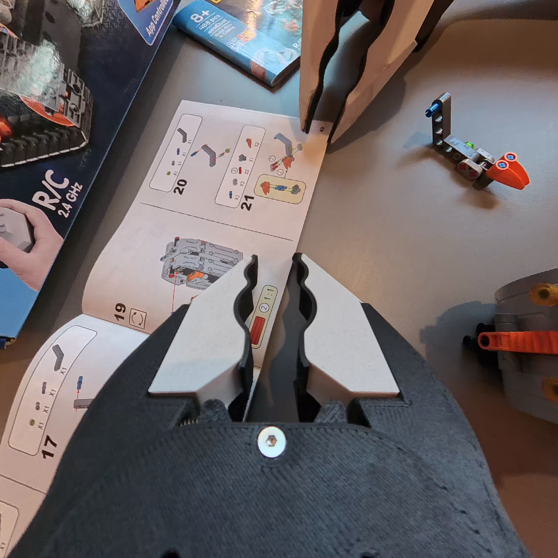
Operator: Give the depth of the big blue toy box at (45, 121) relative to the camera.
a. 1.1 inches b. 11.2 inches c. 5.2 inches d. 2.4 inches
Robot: c
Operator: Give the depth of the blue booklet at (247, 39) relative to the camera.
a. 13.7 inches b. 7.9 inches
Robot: b
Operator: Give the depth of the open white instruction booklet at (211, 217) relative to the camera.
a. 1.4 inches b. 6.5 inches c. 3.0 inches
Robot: b
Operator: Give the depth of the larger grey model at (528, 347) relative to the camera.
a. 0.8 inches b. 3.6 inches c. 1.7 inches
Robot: b
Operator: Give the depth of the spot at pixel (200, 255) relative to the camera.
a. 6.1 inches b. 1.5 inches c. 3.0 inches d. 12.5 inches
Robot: a
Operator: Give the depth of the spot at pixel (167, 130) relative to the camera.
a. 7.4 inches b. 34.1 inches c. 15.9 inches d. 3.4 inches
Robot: a
